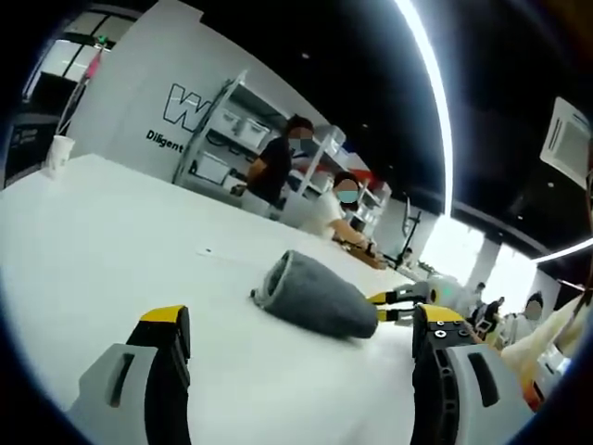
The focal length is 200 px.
I'd like the distance from the camera to the surface at (442, 177). In feet, please. Format: JSON
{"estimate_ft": 11}
Estimate the distance from the camera to the surface at (262, 79). In feet, please. Format: JSON
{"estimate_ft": 7}
Which sits further from the lens, the surface at (243, 162) or the surface at (346, 135)? Format: JSON
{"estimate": "surface at (346, 135)"}
